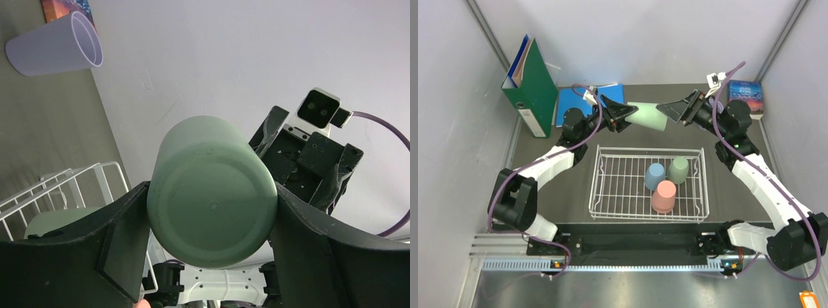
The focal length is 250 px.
The z-distance from the camera to pixel x=187, y=69 is 70.6 cm.
The z-distance from the camera to pixel x=207, y=186 is 11.0 cm.
The z-distance from the camera to the lavender cup @ x=55, y=45 is 38.7 cm.
The z-distance from the camera to pixel x=194, y=217 is 11.3 cm.
The z-distance from the camera to pixel x=139, y=23 is 67.6 cm.
The z-distance from the camera to pixel x=144, y=112 is 73.8 cm.
